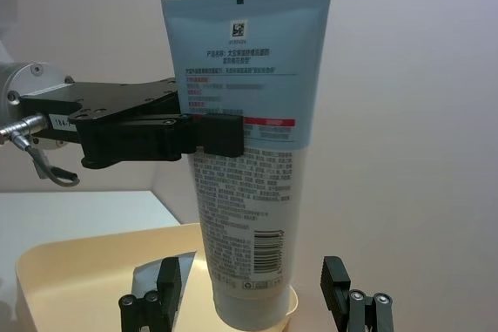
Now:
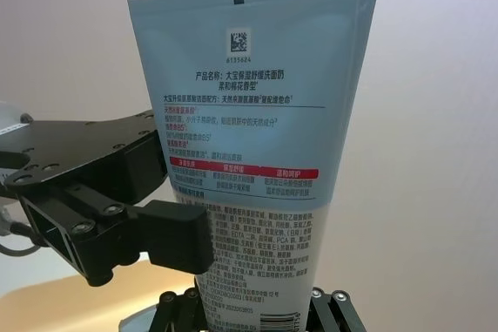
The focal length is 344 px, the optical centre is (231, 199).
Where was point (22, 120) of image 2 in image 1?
[65, 81]
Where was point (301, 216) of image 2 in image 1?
[284, 154]
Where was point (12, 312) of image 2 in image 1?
[39, 261]
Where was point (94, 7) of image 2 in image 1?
out of view
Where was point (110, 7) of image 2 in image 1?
out of view
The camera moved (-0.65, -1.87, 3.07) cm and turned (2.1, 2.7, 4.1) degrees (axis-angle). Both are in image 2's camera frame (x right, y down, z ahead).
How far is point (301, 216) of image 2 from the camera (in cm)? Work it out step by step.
In image 1: (284, 154)
Lens distortion: small
With the camera's turn undone = (284, 154) rotated by (-2.1, -2.7, -4.1) degrees = (264, 164)
Parallax in y = 164 - 216 = -52 px
Pixels from centre = 164 - 199 = -35 px
Depth = (focal length * move down - pixels from centre * move ahead) / parallax = (344 * (-1.87) - (-35) * 3.07) / (-52) = (-643.28 - (-107.45)) / (-52) = -535.83 / (-52) = 10.3 cm
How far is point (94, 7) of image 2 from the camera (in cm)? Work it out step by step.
In image 1: out of view, so can't triangulate
Depth ~ 60.8 cm
